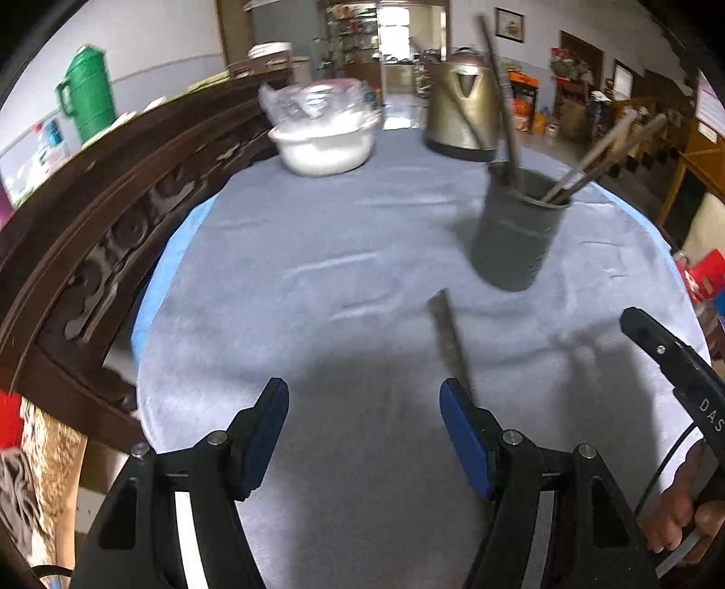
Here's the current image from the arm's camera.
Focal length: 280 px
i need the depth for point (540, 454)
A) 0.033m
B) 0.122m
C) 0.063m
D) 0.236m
C
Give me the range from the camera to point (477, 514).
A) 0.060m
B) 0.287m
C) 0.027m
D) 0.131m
D
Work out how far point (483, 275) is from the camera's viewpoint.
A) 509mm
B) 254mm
B
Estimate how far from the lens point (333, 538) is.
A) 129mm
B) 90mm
A
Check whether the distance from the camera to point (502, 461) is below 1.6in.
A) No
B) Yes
A
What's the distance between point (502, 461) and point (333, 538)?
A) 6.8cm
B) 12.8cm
B
